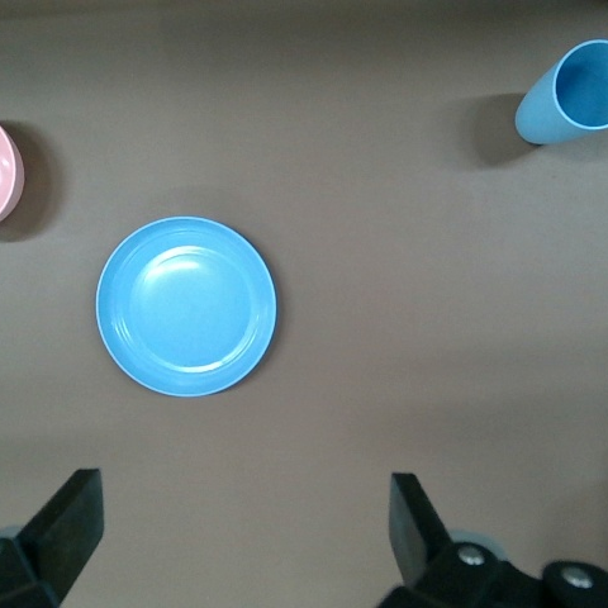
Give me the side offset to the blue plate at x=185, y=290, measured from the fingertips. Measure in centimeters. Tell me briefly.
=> That's 9.6 centimeters to the left.
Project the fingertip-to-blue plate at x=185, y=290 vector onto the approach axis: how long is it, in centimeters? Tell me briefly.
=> Looks like 39.9 centimeters.
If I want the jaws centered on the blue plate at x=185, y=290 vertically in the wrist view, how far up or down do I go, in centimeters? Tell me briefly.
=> 3.1 centimeters up in the wrist view.
